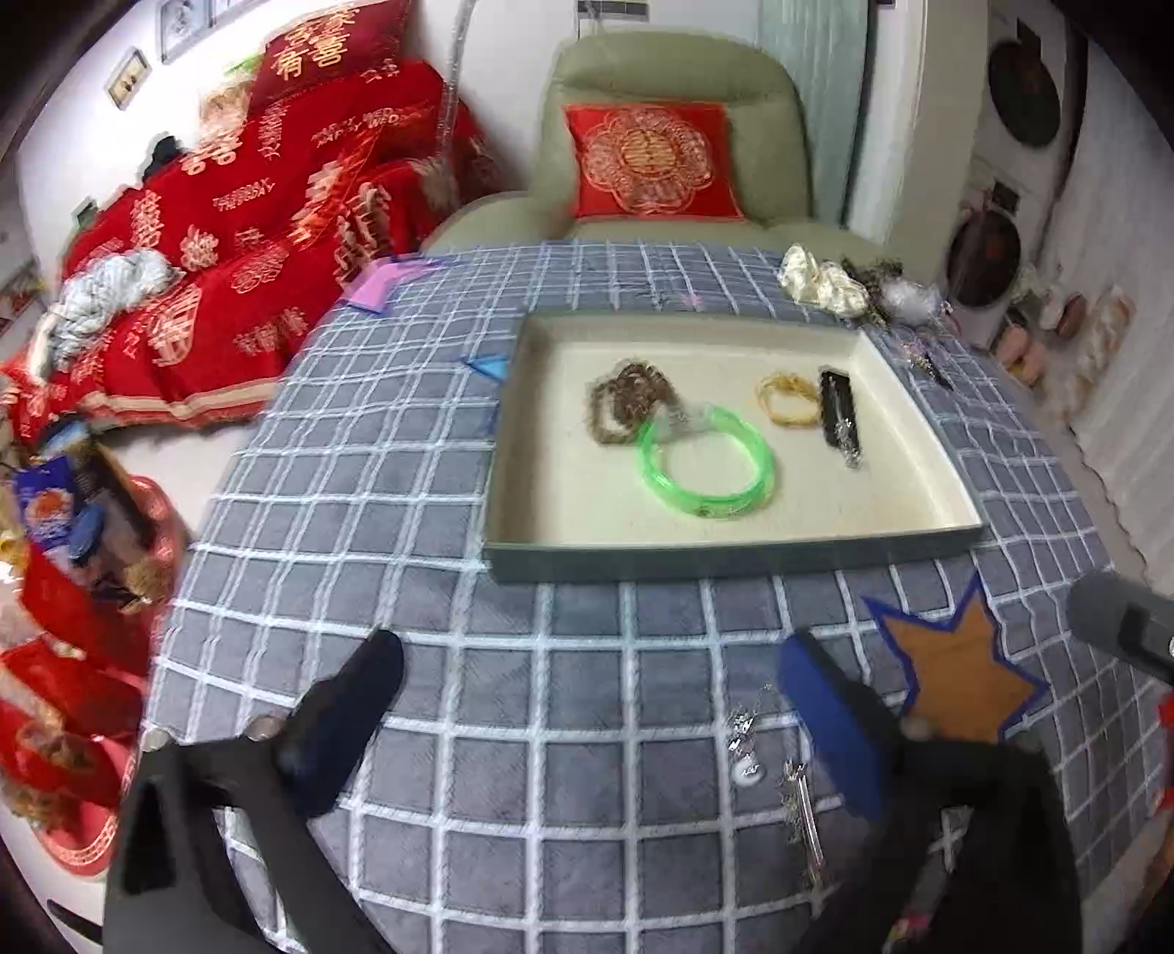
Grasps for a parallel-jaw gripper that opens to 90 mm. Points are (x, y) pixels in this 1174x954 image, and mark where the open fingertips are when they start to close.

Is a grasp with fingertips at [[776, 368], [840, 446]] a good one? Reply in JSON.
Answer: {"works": false, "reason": "finger_hits_object"}

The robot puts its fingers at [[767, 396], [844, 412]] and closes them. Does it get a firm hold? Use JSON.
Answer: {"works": false, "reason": "too_narrow"}

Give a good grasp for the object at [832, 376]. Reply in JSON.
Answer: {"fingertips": [[751, 401], [857, 411]]}

